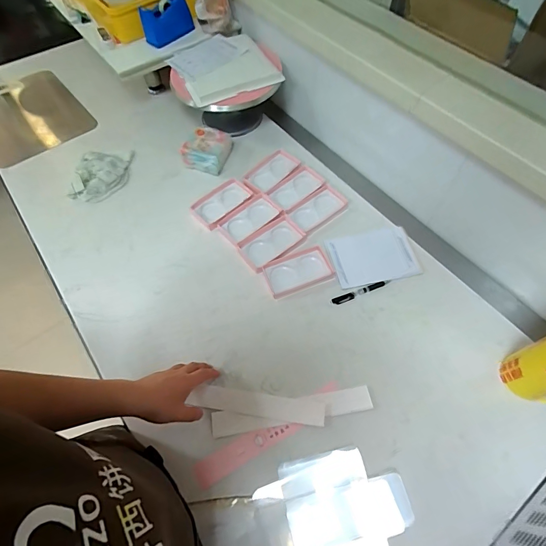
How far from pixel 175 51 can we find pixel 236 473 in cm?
105.6

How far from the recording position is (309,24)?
0.850 m

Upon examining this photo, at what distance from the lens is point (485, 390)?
25.31 inches

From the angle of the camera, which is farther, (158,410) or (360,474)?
(360,474)

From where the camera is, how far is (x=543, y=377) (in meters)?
0.591

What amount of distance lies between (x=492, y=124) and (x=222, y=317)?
67.0 centimetres

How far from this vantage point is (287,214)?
2.747 ft

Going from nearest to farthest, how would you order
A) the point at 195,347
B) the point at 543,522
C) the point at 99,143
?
1. the point at 543,522
2. the point at 195,347
3. the point at 99,143

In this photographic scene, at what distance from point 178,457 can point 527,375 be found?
62.3 centimetres

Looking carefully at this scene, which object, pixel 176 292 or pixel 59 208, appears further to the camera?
pixel 59 208

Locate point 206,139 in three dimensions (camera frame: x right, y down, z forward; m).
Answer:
(-0.178, -0.359, 0.935)

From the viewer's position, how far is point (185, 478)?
0.577m

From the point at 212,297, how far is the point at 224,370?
0.156 meters

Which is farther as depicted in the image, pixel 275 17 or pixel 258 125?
pixel 258 125

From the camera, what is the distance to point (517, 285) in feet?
2.686

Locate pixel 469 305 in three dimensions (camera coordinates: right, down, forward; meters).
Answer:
(0.408, 0.067, 0.721)

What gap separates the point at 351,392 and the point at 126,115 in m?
0.996

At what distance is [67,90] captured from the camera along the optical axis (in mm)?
1194

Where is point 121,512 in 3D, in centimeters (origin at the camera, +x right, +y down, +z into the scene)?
(-13.4, 21.2, 30.8)

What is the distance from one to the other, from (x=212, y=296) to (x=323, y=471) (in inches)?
15.36

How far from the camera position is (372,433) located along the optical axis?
1.971ft

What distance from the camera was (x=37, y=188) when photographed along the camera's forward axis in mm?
926

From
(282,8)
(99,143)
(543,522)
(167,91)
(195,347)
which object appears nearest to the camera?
(543,522)
